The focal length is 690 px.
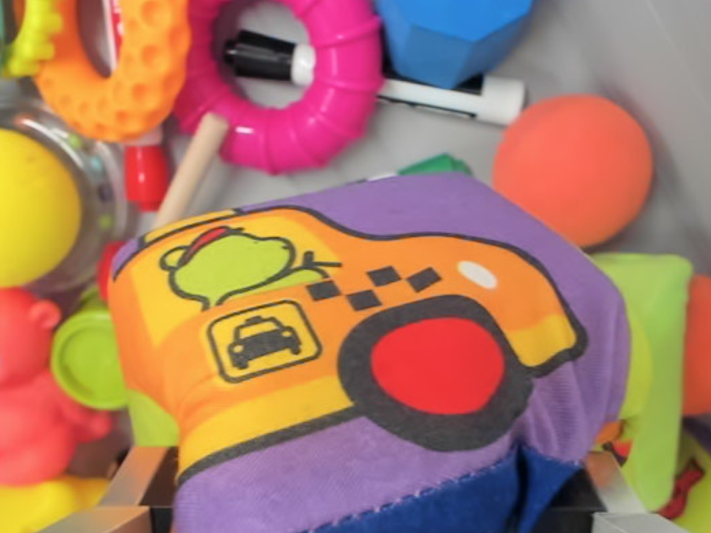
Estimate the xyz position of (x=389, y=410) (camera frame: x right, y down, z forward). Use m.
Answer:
(0.004, 0.017, 0.080)

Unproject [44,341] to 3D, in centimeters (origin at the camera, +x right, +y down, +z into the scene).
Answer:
(-12.7, 3.1, 29.1)

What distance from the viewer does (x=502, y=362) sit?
0.285 ft

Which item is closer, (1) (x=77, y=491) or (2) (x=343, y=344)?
(2) (x=343, y=344)

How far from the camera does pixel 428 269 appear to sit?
0.323 ft

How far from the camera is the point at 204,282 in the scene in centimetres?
9.9

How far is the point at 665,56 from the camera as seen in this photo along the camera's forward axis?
226 millimetres

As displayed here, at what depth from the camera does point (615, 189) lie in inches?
9.93

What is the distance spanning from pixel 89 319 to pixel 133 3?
0.416 feet

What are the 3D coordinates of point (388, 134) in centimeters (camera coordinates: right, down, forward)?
(1.4, -5.7, 30.0)

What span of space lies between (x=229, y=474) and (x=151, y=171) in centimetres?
24.5

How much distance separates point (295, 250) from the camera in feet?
0.34

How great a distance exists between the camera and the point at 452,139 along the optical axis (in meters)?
0.30

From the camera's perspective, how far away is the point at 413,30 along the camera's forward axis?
238mm

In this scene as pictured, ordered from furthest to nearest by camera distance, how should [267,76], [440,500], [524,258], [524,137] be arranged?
[267,76], [524,137], [524,258], [440,500]

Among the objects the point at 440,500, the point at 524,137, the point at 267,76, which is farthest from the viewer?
the point at 267,76

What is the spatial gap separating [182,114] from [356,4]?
8.4 cm

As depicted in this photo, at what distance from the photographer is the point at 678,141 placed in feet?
0.83

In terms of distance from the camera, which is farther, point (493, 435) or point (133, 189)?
point (133, 189)

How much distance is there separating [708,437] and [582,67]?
0.574ft

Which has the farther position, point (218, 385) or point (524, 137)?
point (524, 137)
